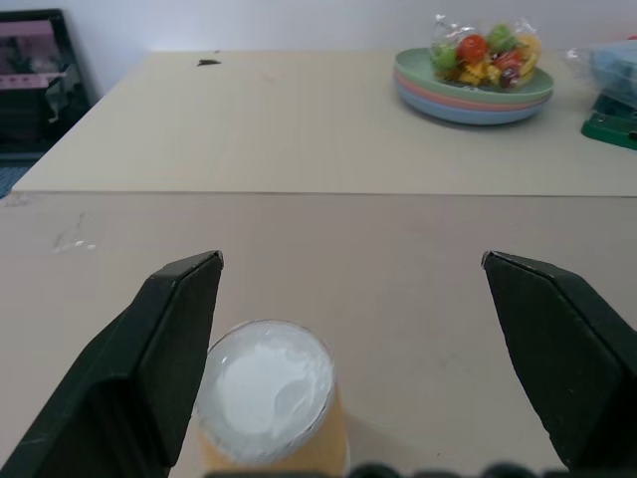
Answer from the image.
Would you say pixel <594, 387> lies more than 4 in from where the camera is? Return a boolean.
False
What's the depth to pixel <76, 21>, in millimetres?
642
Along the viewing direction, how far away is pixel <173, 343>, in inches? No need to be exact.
3
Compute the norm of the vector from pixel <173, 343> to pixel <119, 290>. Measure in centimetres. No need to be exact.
23
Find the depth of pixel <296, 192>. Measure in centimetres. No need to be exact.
36
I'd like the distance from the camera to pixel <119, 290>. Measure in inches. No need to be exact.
11
